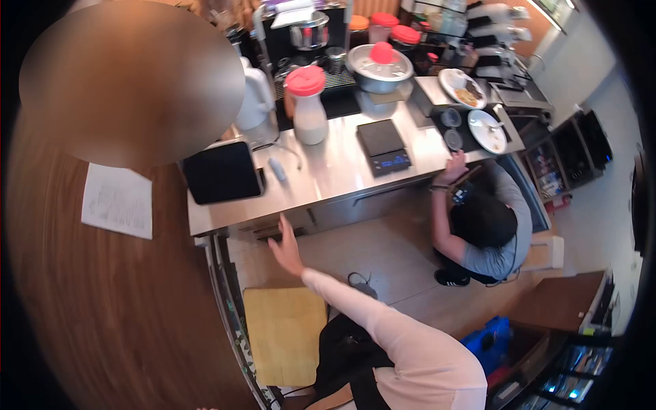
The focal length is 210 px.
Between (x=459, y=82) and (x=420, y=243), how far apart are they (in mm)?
1028

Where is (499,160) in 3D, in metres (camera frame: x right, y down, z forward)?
(0.880, -0.220, 0.797)

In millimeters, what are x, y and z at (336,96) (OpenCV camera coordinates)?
(31, -367, 660)

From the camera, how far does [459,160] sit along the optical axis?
61.2cm

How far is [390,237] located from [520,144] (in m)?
0.983

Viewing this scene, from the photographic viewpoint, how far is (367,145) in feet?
2.068

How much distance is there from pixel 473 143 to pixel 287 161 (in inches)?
29.77

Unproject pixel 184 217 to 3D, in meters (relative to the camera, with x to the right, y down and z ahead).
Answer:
(-0.565, 0.057, 0.691)

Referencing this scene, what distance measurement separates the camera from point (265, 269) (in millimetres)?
1291

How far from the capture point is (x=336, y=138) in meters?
1.083

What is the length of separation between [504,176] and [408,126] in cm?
50.0

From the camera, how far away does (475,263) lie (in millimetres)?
660

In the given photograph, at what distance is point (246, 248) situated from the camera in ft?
4.228

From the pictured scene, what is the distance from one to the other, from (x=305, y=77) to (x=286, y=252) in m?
0.424

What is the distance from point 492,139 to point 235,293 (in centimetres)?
147.6

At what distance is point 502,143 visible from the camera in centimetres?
64.0

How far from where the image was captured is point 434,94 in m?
0.606

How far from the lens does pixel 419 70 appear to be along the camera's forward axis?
2.377 feet
